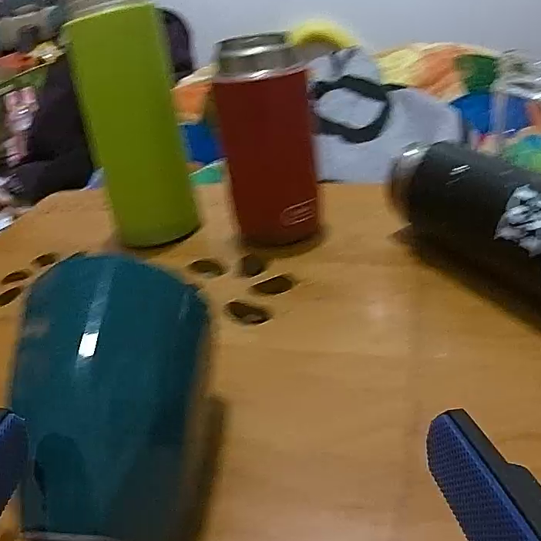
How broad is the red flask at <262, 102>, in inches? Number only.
2.1
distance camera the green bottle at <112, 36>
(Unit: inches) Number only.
10.0
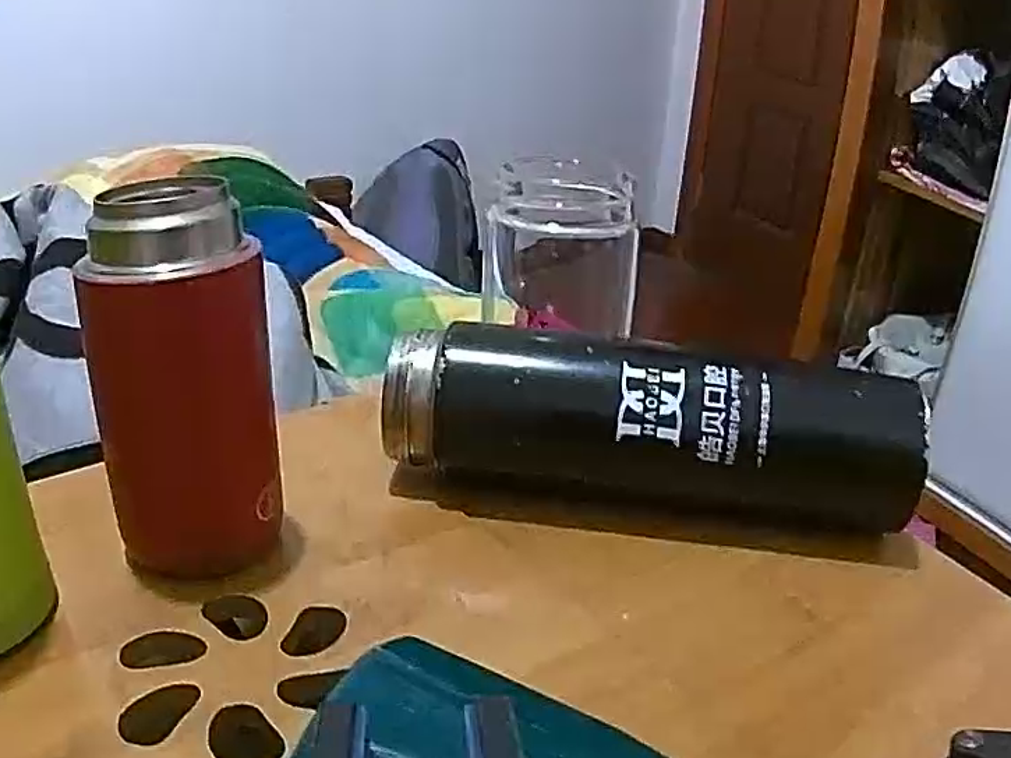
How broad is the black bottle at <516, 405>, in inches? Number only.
2.3
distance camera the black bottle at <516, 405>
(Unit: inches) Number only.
12.1
